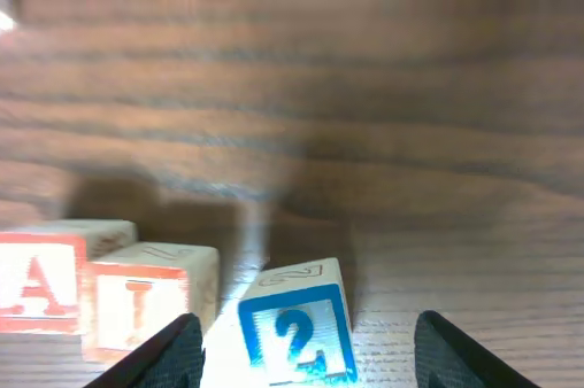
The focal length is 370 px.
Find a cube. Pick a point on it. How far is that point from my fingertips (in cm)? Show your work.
Where the fingertips would meet: at (302, 342), depth ≈ 9.5 cm
Cube: at (150, 282), depth ≈ 10.4 cm
Forward = object depth − fingertip depth = 10.4 − 9.5 = 0.9 cm
Right of the fingertips ≈ -4.3 cm
Down from the fingertips ≈ -1.3 cm
Distance = √(forward² + right² + down²) = √(0.9² + (-4.3)² + (-1.3)²) = 4.6 cm
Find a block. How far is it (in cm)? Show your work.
Location: (292, 309)
Edges: (244, 336), (347, 318)
Apparent span = √((347 − 244)² + (336 − 318)²) = 105 px
Actual span ≈ 2.9 cm
Depth = focal length × actual span / apparent span = 370 × 2.9 / 105 = 10.2 cm
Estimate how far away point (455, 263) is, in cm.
12.8
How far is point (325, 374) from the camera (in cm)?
10.2
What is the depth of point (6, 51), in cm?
13.4
